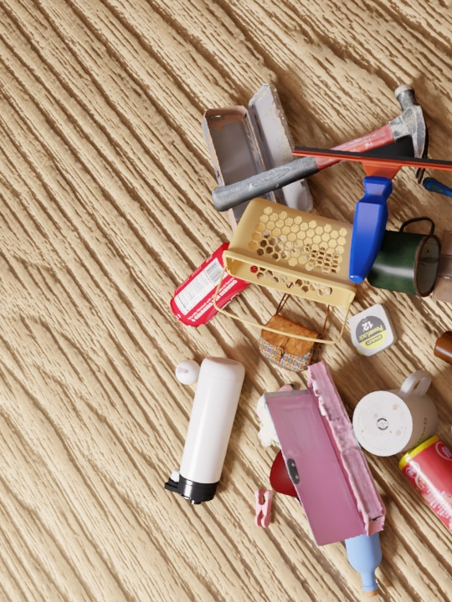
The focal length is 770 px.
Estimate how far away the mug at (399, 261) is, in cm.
104.5
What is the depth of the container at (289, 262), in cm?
106.7
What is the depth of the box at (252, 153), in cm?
116.5
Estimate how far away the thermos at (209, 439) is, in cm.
120.7
